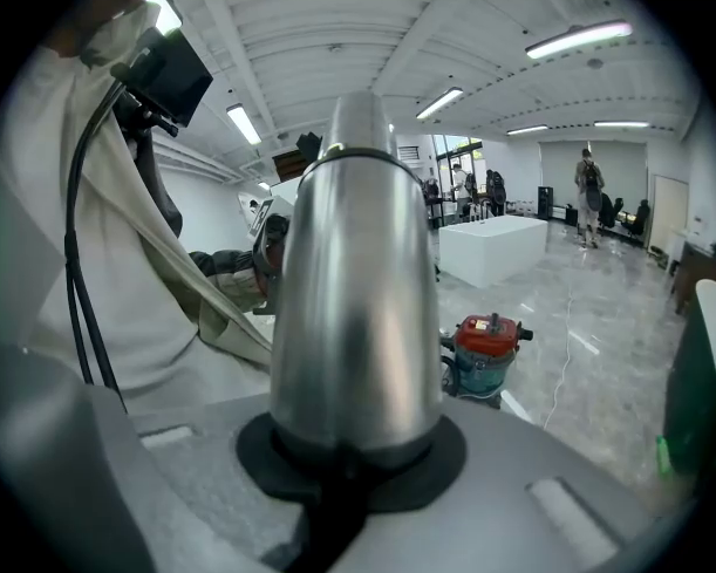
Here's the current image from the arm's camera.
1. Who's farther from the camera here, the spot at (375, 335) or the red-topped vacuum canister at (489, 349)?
red-topped vacuum canister at (489, 349)
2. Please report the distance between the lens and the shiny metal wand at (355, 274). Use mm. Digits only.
57
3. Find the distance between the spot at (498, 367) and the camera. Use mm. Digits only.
613
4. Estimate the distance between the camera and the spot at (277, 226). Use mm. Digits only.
182
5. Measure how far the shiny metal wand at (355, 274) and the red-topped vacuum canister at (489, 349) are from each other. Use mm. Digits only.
850
